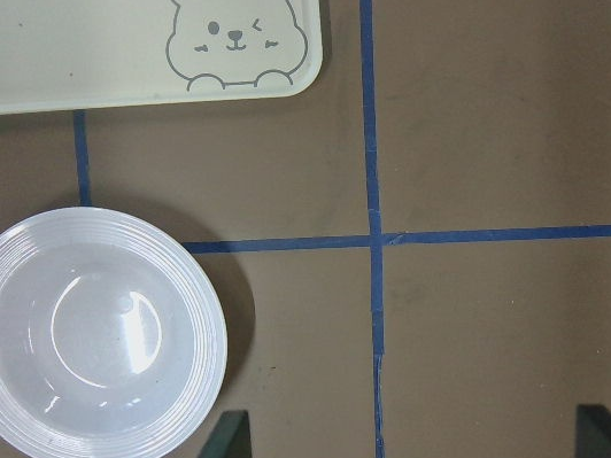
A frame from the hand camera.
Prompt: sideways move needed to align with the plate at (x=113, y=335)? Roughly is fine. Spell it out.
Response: Twenty-four centimetres to the left

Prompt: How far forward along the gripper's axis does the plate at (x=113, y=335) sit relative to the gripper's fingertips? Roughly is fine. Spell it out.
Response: Thirty centimetres

